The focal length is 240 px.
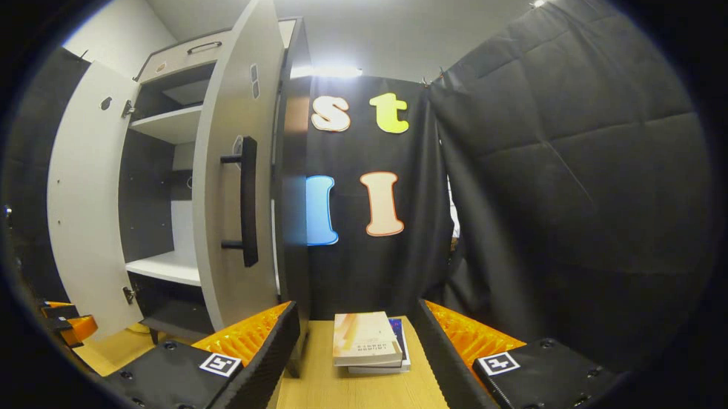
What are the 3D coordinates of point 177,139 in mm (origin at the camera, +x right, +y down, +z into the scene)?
(-668, -267, 620)

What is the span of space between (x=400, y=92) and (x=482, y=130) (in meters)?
0.547

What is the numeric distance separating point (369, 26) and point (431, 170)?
1095 mm

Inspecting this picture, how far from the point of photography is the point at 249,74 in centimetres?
25.0

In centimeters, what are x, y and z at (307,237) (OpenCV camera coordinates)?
(-20.1, 13.4, 81.6)

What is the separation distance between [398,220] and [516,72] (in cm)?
82.4

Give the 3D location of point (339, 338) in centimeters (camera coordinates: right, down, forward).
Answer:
(-6.5, 42.2, 55.7)

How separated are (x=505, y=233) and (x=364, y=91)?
0.957m

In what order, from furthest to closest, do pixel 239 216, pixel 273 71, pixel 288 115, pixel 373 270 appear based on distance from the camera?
pixel 373 270 > pixel 288 115 > pixel 273 71 > pixel 239 216

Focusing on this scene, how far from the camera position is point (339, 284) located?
88.9cm

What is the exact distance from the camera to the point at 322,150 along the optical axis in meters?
0.939

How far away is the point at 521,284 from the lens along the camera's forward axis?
581 mm

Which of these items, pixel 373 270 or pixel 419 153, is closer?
pixel 373 270

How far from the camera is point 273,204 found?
1.319 ft

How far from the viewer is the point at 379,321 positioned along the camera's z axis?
66.3 cm

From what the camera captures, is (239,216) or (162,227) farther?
(162,227)

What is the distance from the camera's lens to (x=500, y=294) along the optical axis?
0.646m

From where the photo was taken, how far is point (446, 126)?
0.981 metres

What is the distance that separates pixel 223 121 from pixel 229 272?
0.616ft

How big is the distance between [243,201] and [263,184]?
0.172 meters

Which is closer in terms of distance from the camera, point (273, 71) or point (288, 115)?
point (273, 71)

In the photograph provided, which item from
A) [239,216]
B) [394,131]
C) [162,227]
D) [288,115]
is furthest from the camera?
[394,131]

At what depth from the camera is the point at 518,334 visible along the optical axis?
1.722 feet
